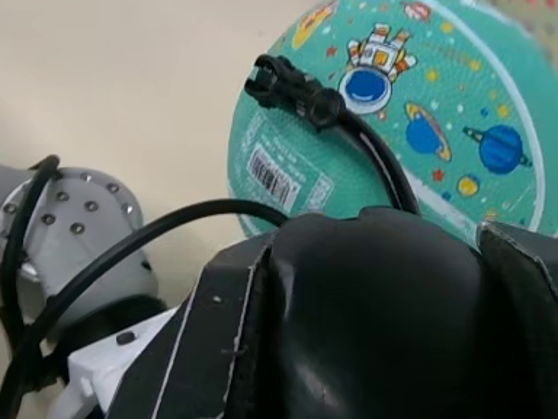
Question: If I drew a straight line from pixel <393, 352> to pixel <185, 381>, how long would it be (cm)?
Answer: The distance from pixel <393, 352> to pixel <185, 381> is 2.5 centimeters.

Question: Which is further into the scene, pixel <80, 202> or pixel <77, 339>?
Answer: Of the pair pixel <80, 202> and pixel <77, 339>, the one farther out is pixel <80, 202>.

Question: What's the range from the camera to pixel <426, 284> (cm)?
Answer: As far as I can tell, pixel <426, 284> is 7.4 centimeters from the camera.

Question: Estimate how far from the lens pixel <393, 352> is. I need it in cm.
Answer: Pixel <393, 352> has a depth from the camera of 6.8 centimeters.

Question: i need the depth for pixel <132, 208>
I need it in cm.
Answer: The range from the camera to pixel <132, 208> is 25.7 centimeters.

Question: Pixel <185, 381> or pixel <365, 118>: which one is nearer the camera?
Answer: Between pixel <185, 381> and pixel <365, 118>, the one closer to the camera is pixel <185, 381>.

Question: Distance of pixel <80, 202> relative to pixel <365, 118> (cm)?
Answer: As the crow flies, pixel <365, 118> to pixel <80, 202> is 12.3 centimeters.

